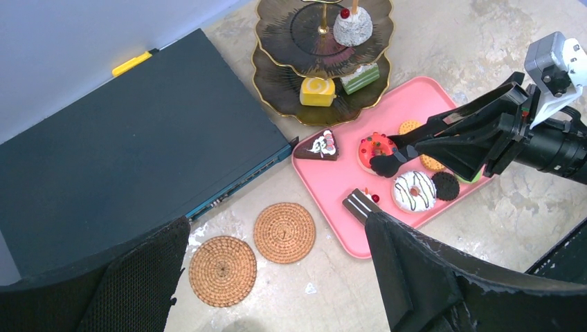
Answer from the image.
1. If sunlight bounced off a mirror at the donut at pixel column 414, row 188 and landed on the yellow cake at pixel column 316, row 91, which way in the frame would the reflected light travel, left or right?
left
2. If the photo were rotated 90 degrees counterclockwise, would the yellow cake appear below or above the donut?
below
